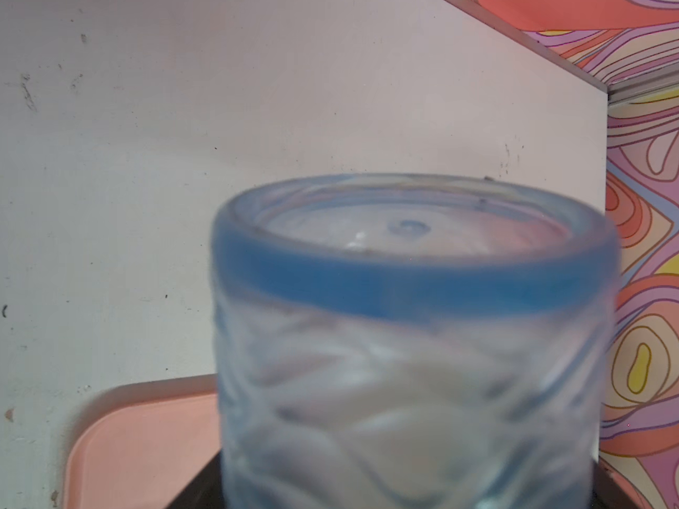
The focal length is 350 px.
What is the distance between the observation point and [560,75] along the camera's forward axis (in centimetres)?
53.6

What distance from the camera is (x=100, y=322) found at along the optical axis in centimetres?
29.5

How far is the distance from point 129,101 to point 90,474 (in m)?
0.257

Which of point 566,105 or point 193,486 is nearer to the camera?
point 193,486

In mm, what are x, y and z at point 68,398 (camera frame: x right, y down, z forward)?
(-187, 95, 289)

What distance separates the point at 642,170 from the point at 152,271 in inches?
32.11

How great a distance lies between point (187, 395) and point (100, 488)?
7.5 cm

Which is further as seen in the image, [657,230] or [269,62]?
[657,230]

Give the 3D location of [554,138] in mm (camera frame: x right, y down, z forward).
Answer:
(358, -181, 532)

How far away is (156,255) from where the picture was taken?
30.8 centimetres

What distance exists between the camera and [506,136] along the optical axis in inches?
18.92

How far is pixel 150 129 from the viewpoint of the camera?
30.3 centimetres

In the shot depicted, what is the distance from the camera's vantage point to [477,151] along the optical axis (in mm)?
456

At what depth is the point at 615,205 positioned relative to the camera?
2.127 ft

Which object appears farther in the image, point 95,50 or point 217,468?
point 95,50

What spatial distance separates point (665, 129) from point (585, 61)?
0.202 m

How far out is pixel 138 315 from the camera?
305mm
